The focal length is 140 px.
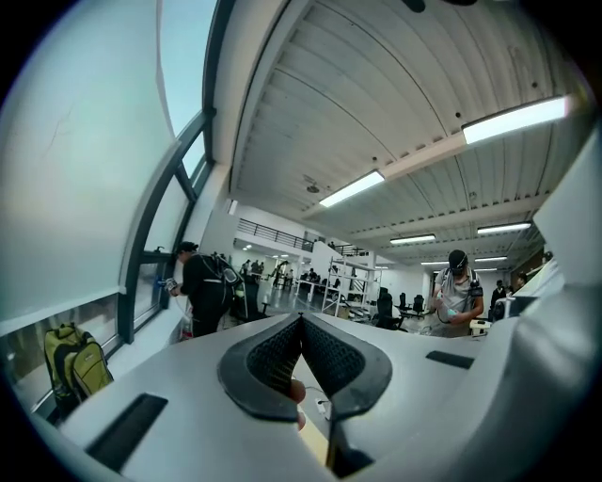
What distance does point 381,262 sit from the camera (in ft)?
15.352

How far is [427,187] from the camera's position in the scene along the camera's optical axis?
172.7 centimetres

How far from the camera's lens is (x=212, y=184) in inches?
68.52

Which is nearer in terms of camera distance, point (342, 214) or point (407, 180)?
point (407, 180)

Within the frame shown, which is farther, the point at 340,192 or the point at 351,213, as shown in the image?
the point at 351,213

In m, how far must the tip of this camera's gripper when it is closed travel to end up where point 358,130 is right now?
1.873

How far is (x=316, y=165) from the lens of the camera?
1.969 meters

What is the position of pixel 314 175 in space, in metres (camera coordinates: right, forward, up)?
(0.248, 2.210, 1.154)

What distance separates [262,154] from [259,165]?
0.271 m

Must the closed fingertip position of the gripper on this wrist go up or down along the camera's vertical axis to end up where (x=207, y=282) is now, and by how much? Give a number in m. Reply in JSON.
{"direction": "down", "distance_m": 0.266}

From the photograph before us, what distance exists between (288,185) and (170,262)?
229.8 centimetres

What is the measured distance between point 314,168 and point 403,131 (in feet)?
4.340

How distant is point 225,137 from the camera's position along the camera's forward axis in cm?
134.3

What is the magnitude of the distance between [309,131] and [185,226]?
192.7 cm

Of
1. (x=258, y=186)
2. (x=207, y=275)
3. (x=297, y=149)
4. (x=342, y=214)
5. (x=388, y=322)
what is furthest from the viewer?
(x=342, y=214)

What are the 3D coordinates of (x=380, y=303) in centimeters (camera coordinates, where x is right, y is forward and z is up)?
(165.1, 256.4, -119.5)

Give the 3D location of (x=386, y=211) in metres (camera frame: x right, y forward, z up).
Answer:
(1.850, 2.733, 0.726)

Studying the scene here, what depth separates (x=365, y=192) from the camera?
2338 mm

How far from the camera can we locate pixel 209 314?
1050mm

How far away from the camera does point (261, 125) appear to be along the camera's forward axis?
142.2 cm

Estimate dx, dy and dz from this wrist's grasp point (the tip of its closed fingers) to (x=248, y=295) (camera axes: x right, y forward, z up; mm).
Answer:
(-911, 2268, -836)

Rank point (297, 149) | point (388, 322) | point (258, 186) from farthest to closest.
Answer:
point (258, 186) → point (388, 322) → point (297, 149)

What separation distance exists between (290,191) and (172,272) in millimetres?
2447

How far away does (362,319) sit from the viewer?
3.849 meters

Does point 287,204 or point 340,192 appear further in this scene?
point 287,204

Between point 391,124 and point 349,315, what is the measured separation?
167.45 inches

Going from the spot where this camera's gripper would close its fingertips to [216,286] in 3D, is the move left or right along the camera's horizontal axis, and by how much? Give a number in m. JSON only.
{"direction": "left", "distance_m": 0.719}
